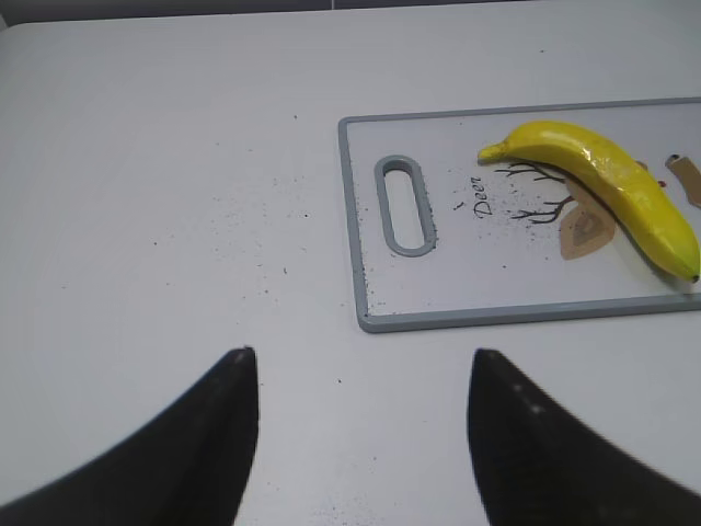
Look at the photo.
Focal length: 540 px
- the cutting board at pixel (439,313) depth estimate: 37.8 centimeters
- the spot at (539,330) depth estimate: 37.6 centimeters
- the spot at (560,436) depth estimate: 8.3 centimeters
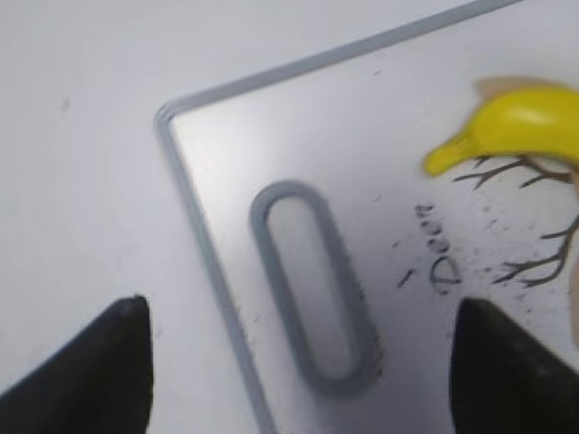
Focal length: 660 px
- the spot at (435,433) depth estimate: 33.3 centimeters
- the spot at (375,237) depth estimate: 32.9 centimeters
- the spot at (446,335) depth estimate: 33.1 centimeters
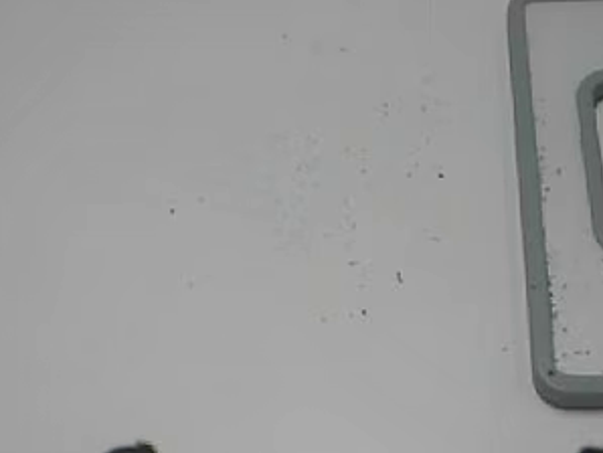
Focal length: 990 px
- the board at pixel (539,209) depth estimate: 41.7 centimeters
- the spot at (33,1) depth estimate: 54.7 centimeters
- the spot at (597,172) depth estimate: 42.4 centimeters
